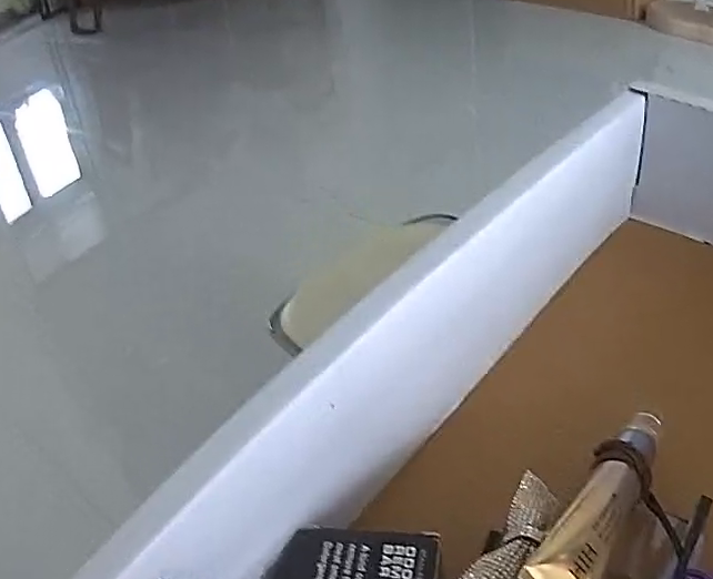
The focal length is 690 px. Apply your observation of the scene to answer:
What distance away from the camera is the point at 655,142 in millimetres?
420

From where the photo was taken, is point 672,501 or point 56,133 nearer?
point 672,501

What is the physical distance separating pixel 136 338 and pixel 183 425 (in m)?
0.300

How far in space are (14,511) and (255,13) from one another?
2.793 m

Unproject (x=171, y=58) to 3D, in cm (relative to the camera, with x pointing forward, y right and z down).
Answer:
(290.0, -85.5, -105.3)

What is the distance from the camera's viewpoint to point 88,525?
1037 millimetres

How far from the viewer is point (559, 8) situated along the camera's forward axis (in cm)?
273.7

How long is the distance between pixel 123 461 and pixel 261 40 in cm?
222.1

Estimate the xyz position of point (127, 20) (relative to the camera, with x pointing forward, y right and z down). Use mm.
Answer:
(3660, -1382, -1598)

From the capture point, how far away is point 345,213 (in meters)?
1.619

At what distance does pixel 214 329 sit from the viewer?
1370 millimetres

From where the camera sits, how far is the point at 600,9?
2593 millimetres

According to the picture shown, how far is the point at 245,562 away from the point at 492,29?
2.651 meters

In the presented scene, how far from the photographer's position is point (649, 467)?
0.899 feet

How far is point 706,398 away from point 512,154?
149.4 cm

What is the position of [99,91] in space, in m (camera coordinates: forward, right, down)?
(2.752, -1.131, -0.879)

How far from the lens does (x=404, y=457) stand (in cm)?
32.1

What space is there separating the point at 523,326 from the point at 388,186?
4.388 ft

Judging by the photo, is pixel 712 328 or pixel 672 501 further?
pixel 712 328

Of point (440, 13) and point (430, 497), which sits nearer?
point (430, 497)

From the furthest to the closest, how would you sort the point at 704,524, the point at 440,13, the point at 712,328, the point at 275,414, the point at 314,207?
the point at 440,13 > the point at 314,207 > the point at 712,328 > the point at 704,524 > the point at 275,414

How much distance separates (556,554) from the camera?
21.7cm

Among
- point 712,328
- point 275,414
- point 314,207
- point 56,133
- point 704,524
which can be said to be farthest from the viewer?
point 56,133
